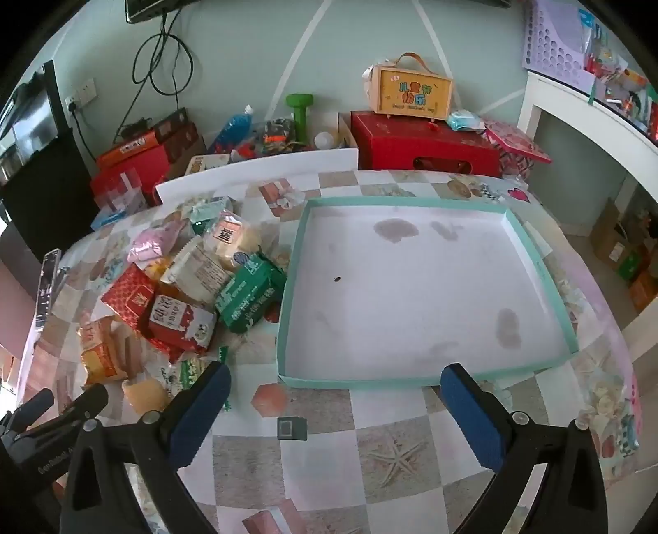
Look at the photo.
3D dist the spot at pixel (506, 183) to the spot at pixel (354, 286) - 42.4 cm
3D distance between the spot at pixel (522, 373) and the spot at pixel (284, 200) - 38.0 cm
depth offset the spot at pixel (354, 286) relative to the spot at pixel (265, 273) - 3.5 cm
camera-to-spot at pixel (156, 264) distance - 24.2 cm
